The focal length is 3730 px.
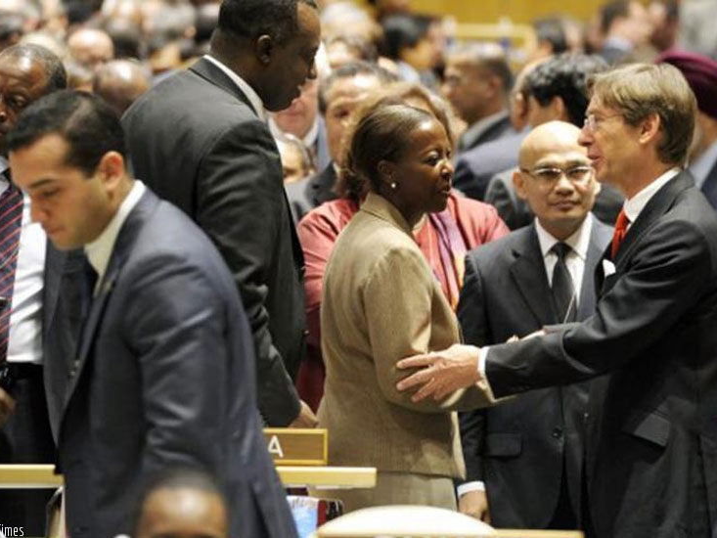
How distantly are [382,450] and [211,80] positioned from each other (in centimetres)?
116

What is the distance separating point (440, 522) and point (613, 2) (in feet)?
78.7

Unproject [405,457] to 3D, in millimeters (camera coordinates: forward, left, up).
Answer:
(10215, -128, -515)

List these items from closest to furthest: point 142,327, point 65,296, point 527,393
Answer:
point 142,327 → point 65,296 → point 527,393

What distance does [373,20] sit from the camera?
1234 inches

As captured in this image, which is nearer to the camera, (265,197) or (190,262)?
(190,262)

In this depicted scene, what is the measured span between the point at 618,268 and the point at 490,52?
11363 mm

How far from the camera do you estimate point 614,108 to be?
1077cm

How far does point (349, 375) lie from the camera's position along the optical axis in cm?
1045

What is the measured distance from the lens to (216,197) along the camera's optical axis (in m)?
9.86

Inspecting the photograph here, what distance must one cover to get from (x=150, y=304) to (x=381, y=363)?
90.7 inches

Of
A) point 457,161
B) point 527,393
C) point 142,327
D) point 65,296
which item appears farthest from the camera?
point 457,161

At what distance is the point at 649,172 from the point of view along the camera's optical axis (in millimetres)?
10685

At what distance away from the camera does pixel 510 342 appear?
1082 centimetres

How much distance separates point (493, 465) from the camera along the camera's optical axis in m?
11.8

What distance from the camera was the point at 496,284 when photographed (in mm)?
11923

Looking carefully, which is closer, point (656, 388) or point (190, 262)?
point (190, 262)

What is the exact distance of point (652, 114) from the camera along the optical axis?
35.0 ft

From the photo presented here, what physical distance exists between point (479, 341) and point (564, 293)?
1.08 ft

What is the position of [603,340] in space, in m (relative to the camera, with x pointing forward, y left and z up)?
(10.41, -0.68, -0.20)

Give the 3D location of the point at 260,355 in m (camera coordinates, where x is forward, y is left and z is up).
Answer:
(9.78, 0.26, -0.23)

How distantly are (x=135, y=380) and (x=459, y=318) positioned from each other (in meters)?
3.96

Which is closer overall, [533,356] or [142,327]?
[142,327]
